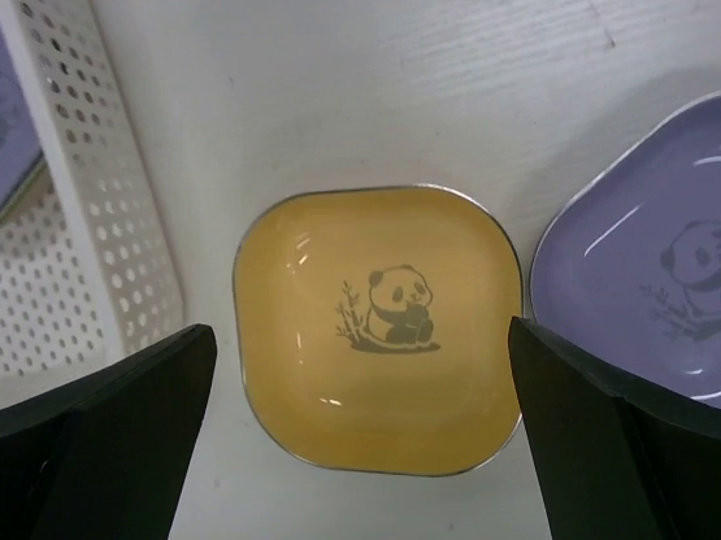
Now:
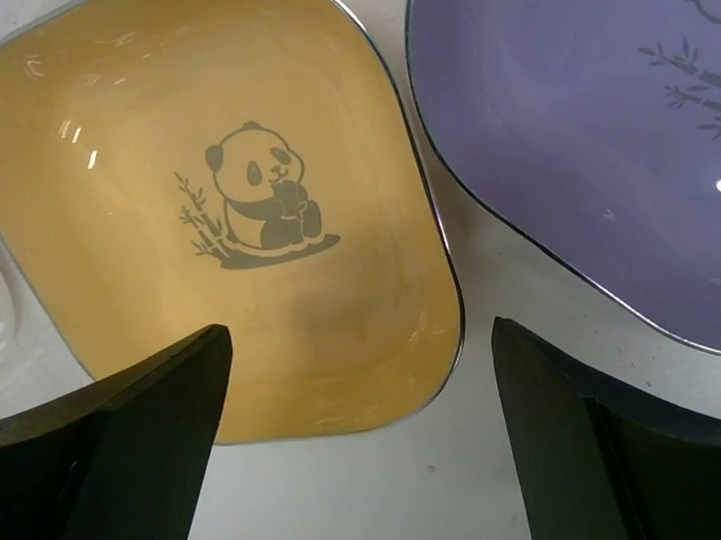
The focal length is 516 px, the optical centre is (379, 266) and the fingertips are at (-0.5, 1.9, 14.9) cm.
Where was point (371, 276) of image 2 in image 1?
[455, 376]
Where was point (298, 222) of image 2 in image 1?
[416, 331]
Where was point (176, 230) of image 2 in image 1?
[329, 316]
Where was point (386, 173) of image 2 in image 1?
[486, 316]
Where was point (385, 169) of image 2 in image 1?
[486, 314]
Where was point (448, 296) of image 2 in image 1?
[510, 404]
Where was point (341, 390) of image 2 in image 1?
[410, 444]
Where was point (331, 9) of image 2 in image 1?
[491, 224]
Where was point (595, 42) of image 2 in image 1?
[617, 278]
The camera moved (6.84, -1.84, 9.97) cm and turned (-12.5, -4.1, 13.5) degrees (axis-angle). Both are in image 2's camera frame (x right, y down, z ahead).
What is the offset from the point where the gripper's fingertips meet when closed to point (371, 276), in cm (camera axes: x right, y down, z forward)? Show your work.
Match in image 1: (455, 376)
Lens distortion: small
With the camera's turn undone = (455, 376) rotated by (12.5, 4.1, -13.5) degrees = (502, 239)
Shift in x = 502 - 371 = 131 px
Pixels from centre = 502 - 379 = 123 px
Depth = (focal length * move right - pixels from centre * move ahead) / shift = (516 * 6.84 - 123 * 9.97) / 131 = (3529.44 - 1226.31) / 131 = 2303.13 / 131 = 17.6 cm
Right of the camera = (x - centre x) * depth / focal length = (371 - 379) * 17.6 / 516 = -0.3 cm
Down from the camera = (y - centre y) * depth / focal length = (276 - 266) * 17.6 / 516 = 0.3 cm
From the fingertips = (right, down, depth) - fingertips = (-0.3, 0.3, 17.6) - (-0.5, 1.9, 14.9) = (0.2, -1.6, 2.7) cm
Between the fingers? no
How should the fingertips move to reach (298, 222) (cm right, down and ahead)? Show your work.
Match in image 1: (416, 331)
Lens distortion: small
With the camera's turn undone = (416, 331) rotated by (12.5, 4.1, -13.5) degrees = (454, 204)
Shift in x = 454 - 298 = 156 px
Pixels from centre = 454 - 379 = 75 px
Depth = (focal length * move right - pixels from centre * move ahead) / shift = (516 * 6.84 - 75 * 9.97) / 156 = (3529.44 - 747.75) / 156 = 2781.69 / 156 = 17.8 cm
Right of the camera = (x - centre x) * depth / focal length = (298 - 379) * 17.8 / 516 = -2.8 cm
Down from the camera = (y - centre y) * depth / focal length = (222 - 266) * 17.8 / 516 = -1.5 cm
From the fingertips = (right, down, depth) - fingertips = (-2.8, -1.5, 17.8) - (-0.5, 1.9, 14.9) = (-2.3, -3.4, 2.9) cm
Between the fingers? no
